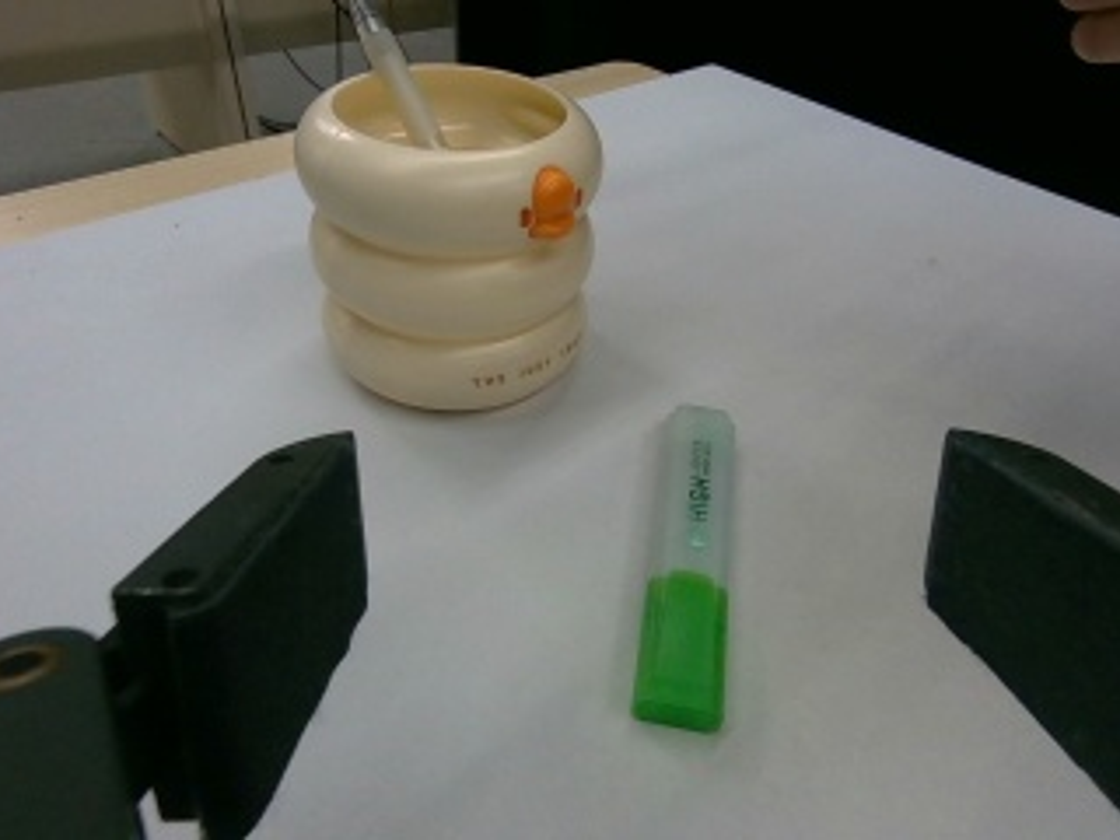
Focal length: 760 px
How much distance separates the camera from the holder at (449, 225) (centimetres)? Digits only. 23.0
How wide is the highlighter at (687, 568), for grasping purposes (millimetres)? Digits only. 23
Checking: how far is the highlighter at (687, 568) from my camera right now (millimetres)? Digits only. 227
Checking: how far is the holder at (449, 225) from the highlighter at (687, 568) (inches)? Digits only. 4.9
